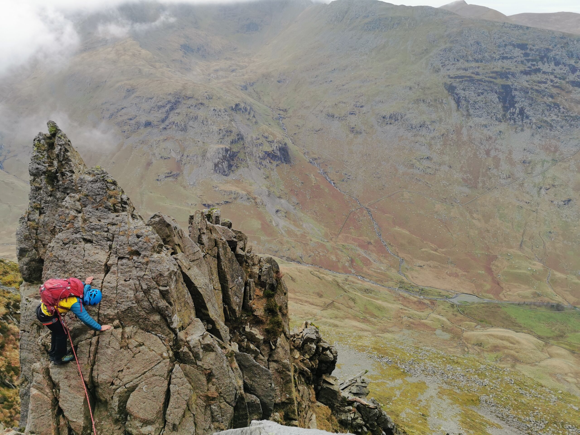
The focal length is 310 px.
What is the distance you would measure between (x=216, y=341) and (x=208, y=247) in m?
8.44

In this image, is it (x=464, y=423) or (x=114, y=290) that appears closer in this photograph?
(x=114, y=290)

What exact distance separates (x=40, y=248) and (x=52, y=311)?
19.9 ft

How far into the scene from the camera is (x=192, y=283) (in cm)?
1973

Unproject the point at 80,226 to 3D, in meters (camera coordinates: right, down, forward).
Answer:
(-11.81, 0.53, 17.52)

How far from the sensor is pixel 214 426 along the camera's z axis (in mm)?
17000

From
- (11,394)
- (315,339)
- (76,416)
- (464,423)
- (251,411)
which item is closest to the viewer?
(76,416)

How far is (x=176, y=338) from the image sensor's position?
1689cm

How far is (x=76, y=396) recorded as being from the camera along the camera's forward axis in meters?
15.0

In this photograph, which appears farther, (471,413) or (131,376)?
(471,413)

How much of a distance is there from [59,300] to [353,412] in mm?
33791

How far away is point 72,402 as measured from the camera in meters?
14.9

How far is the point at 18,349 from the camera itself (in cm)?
3127

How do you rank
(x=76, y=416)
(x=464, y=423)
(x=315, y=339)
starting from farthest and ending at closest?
(x=464, y=423), (x=315, y=339), (x=76, y=416)

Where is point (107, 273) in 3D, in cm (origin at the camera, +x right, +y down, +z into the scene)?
(-979, 299, 1664)

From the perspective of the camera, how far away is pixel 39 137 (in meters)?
20.0

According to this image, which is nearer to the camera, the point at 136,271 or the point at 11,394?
the point at 136,271

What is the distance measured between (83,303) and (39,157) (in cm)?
1047

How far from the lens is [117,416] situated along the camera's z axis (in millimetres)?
15195

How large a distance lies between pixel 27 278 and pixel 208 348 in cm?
1156

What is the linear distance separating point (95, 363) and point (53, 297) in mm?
3878

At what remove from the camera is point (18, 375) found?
29.9 metres

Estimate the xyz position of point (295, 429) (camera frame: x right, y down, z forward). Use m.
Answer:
(0.27, 11.11, 16.31)
